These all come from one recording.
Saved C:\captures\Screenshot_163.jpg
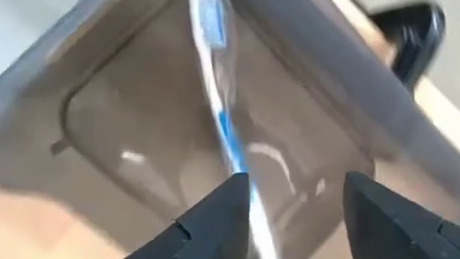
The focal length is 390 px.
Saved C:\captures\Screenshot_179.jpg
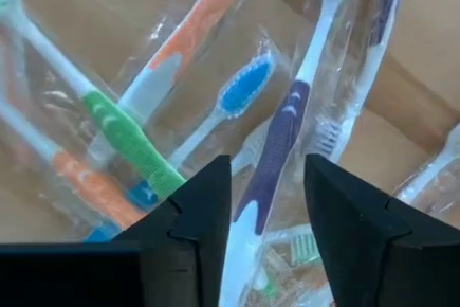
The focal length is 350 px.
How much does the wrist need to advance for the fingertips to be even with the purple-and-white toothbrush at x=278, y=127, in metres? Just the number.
0.030
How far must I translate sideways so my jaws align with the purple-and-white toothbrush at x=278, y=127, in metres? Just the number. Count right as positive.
0.003
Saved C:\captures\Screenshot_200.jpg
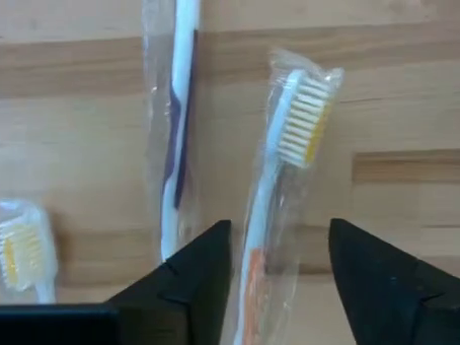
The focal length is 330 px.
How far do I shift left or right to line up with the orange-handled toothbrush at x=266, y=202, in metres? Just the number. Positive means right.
-0.007
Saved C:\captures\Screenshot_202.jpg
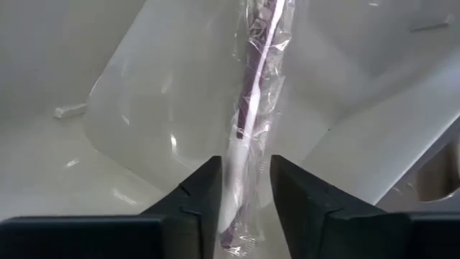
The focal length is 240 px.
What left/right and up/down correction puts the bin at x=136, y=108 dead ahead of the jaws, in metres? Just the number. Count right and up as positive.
(-0.062, 0.020)
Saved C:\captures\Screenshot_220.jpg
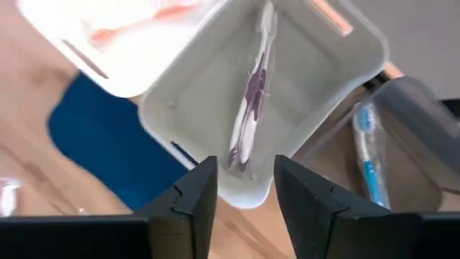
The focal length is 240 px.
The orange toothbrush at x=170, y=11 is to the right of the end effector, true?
no
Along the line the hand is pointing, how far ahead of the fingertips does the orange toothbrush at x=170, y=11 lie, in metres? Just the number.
0.202
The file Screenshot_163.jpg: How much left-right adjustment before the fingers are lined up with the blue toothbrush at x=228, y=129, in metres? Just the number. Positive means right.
-0.033
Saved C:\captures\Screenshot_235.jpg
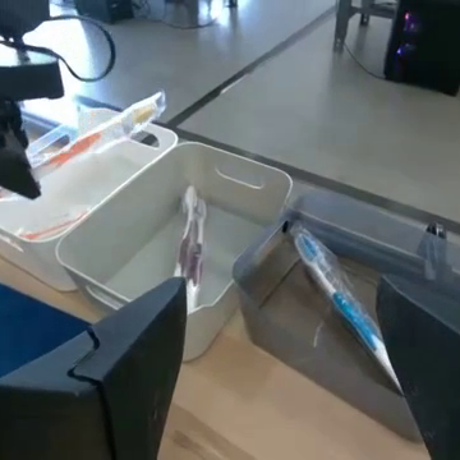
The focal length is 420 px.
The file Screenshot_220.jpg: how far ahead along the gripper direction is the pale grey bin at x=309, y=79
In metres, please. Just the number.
0.180
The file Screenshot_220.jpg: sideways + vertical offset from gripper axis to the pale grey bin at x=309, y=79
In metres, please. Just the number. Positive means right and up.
(0.083, 0.013)
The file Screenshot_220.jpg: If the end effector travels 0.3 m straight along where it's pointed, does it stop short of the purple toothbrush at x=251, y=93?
no
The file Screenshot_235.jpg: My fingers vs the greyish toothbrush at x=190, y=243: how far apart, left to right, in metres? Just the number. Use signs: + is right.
-0.073
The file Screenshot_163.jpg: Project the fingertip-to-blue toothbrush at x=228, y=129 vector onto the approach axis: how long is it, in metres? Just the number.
0.112
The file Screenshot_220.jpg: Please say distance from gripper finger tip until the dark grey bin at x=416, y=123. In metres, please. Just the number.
0.241
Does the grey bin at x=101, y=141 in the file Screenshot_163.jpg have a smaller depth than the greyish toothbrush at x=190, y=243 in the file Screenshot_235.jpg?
yes
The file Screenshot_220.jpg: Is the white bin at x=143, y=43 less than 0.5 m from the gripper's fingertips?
yes
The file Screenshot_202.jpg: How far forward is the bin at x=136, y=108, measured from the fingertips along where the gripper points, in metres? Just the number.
0.031
